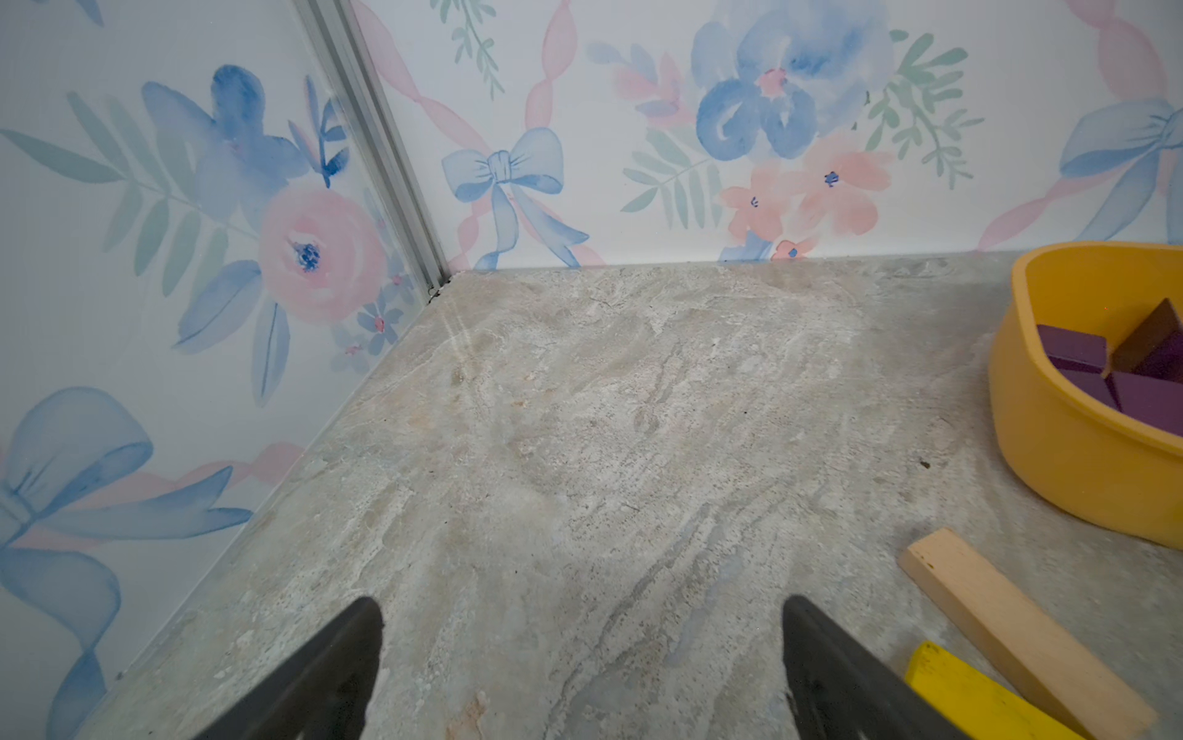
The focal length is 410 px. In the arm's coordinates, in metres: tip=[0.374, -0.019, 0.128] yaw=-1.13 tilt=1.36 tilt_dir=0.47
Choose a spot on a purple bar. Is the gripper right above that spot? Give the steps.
Purple bar: at (1074, 350)
Going straight down, the gripper lands: below the image
Error right in the image ≈ 0.266 m
Error up in the image ≈ 0.145 m
Image right, in the arm's axes = (cos(yaw), sin(yaw)) = (cos(-1.13), sin(-1.13)) = (0.427, -0.904)
Image up, in the arm's axes = (-sin(yaw), cos(yaw)) = (0.904, 0.427)
Move = error right × image right + error up × image up = 0.266 × (0.427, -0.904) + 0.145 × (0.904, 0.427) = (0.245, -0.179) m
New position = tip + move = (0.374, -0.019) + (0.245, -0.179) = (0.619, -0.198) m
Length of the move = √(0.245² + (-0.179)²) = 0.303 m
Lined up (within 0.02 m)? 0.303 ≥ 0.02, so no
